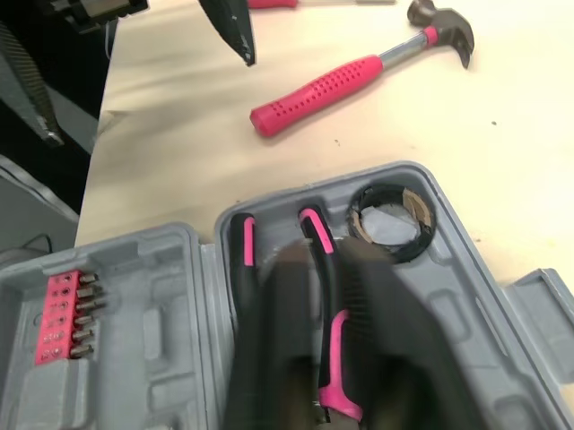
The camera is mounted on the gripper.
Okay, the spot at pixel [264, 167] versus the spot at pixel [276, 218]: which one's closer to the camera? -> spot at pixel [276, 218]
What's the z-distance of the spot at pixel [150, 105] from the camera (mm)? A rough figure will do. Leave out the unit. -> 297
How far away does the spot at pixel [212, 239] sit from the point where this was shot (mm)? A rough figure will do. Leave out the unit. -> 212
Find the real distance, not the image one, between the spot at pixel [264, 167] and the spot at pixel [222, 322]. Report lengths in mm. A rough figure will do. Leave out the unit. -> 113
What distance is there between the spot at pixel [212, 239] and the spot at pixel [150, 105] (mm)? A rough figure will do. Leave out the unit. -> 155
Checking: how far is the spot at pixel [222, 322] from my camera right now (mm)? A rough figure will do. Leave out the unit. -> 167
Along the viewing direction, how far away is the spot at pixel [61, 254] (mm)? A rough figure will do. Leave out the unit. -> 193
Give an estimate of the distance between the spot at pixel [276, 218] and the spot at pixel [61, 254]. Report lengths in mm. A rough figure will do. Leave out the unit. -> 121
